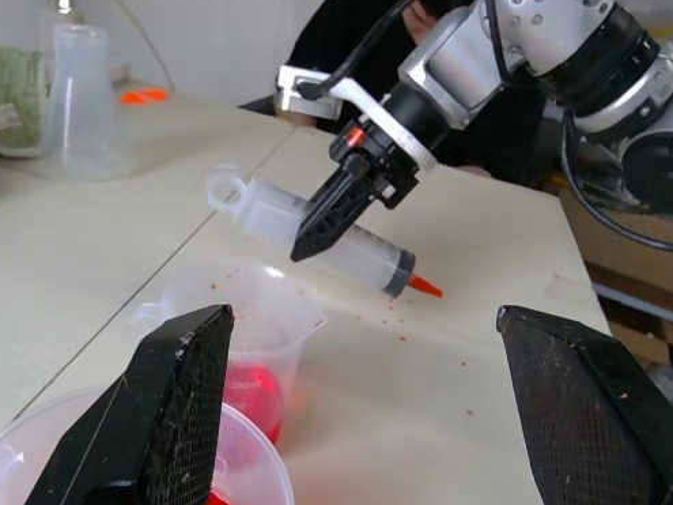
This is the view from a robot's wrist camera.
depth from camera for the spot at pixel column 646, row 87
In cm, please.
I'd say 30.8 cm.
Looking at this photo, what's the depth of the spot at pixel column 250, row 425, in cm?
That's 18.3 cm.
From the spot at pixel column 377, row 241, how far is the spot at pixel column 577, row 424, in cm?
29.7 cm
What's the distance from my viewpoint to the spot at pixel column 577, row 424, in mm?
The camera is 74 mm from the spot at pixel column 577, row 424.
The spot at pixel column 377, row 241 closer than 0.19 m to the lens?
No
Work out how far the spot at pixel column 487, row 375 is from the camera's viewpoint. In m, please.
About 0.392 m.
